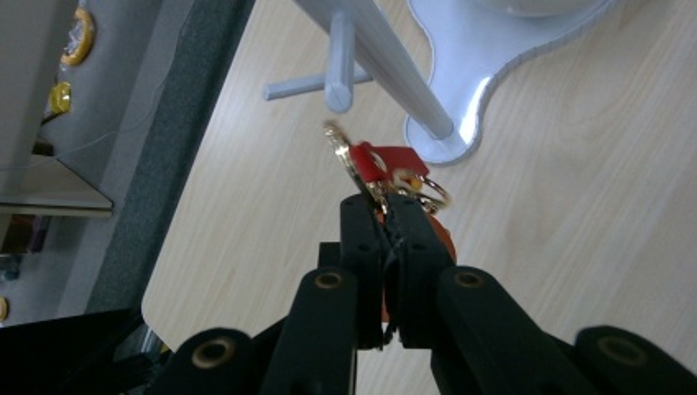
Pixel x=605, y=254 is 0.0 in above the table.
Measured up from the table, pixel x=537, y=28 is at 0.6 in.
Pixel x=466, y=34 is 0.6 in above the table.
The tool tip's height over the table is 7.2 in.
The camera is 11.4 in above the table.
